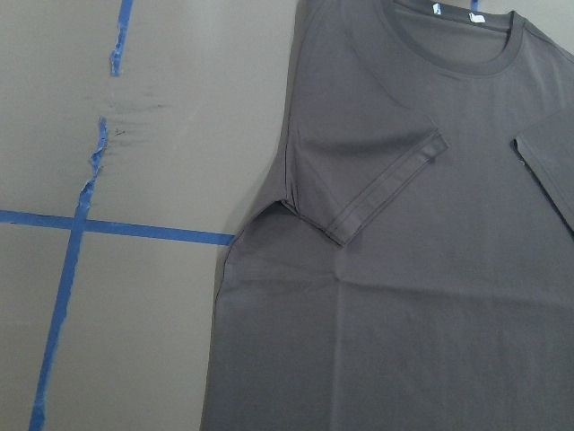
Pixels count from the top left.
The surface at (103, 163) or the surface at (455, 127): which one is nearer the camera? Answer in a sentence.
Answer:
Comparing the surface at (103, 163) with the surface at (455, 127), the nearer to the camera is the surface at (103, 163).
What's the distance to the surface at (322, 330) from the camera position? Answer in a sentence.
Answer:
The surface at (322, 330) lies at roughly 362 mm from the camera.
How far is the surface at (382, 25) from where the picture was taken? Answer in a sentence.
Answer:
The surface at (382, 25) lies at roughly 481 mm from the camera.
Need depth of the surface at (524, 213) from the camera. Answer in a sentence.
Answer:
From the viewpoint of this photo, the surface at (524, 213) is 446 mm away.
what is distance of the surface at (190, 140) to the camera
Answer in a sentence.
Answer:
Looking through the camera, the surface at (190, 140) is about 388 mm away.
Distance, the surface at (382, 25) to the surface at (190, 140)? Answer in a sentence.
Answer:
As the crow flies, the surface at (382, 25) to the surface at (190, 140) is 266 mm.
